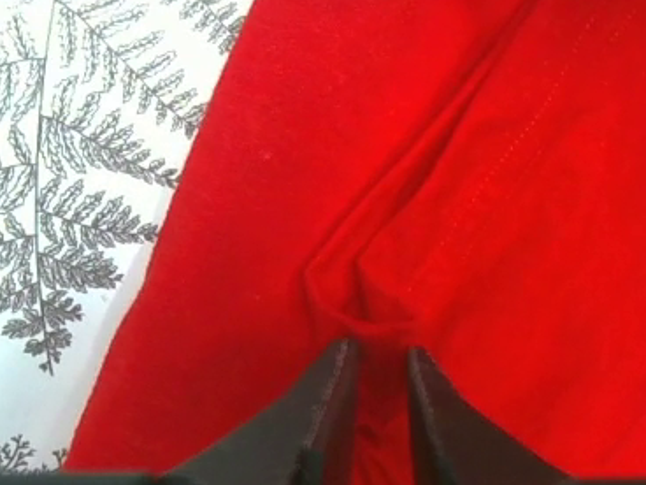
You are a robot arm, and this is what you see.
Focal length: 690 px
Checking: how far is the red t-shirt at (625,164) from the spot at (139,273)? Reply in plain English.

Measured in 3D, the distance from the red t-shirt at (625,164) to the spot at (139,273) is 118 mm.

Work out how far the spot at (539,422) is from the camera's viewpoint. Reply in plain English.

The spot at (539,422) has a depth from the camera of 162 mm.

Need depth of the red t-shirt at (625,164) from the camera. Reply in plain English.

Measured from the camera, the red t-shirt at (625,164) is 165 mm away.

